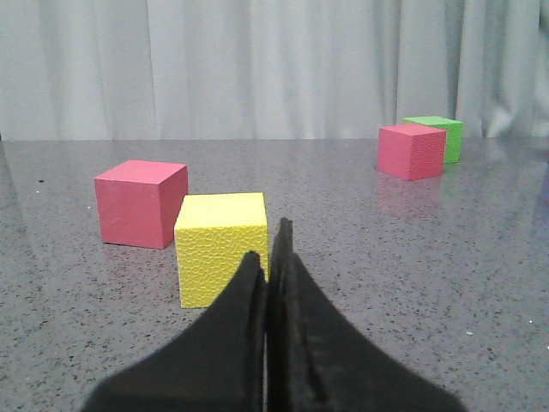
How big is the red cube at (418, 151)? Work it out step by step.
True span ≈ 8.2 cm
Endpoints: (378, 150), (443, 153)
Apparent span = √((443 - 378)² + (153 - 150)²) = 65 px
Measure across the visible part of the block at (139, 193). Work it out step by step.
True span ≈ 7.9 cm
Endpoints: (135, 245), (143, 161)
Apparent span = √((143 - 135)² + (245 - 161)²) = 84 px
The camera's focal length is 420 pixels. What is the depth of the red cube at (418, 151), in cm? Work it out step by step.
Distance from the camera = focal length · true span / apparent span = 420 · 8.2 / 65 = 53.0 cm
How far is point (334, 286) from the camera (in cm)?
31.1
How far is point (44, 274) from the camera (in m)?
0.331
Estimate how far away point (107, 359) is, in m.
0.242
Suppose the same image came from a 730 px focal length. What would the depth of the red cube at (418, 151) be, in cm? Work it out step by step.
Distance from the camera = focal length · true span / apparent span = 730 · 8.2 / 65 = 92.1 cm
